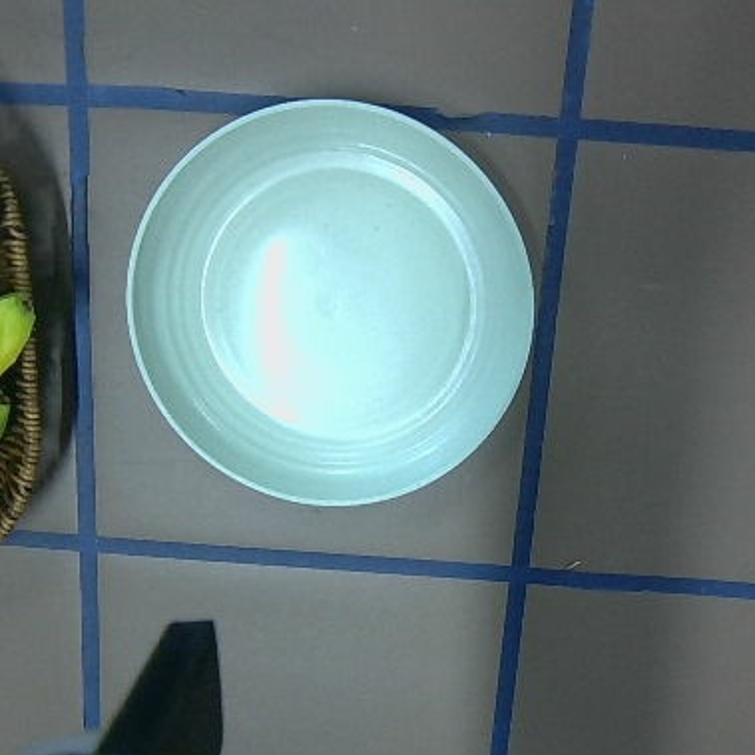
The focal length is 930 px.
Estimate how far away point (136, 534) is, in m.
0.51
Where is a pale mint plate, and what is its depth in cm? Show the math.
Position in the image: (331, 289)
Edges: (128, 302), (532, 302)
Apparent size = 532 - 128 = 404 px
True size ≈ 19.6 cm
Depth = focal length × true size / apparent size = 930 × 19.6 / 404 = 45.1 cm
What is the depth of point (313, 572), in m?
0.52
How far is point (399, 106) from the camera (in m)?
0.45
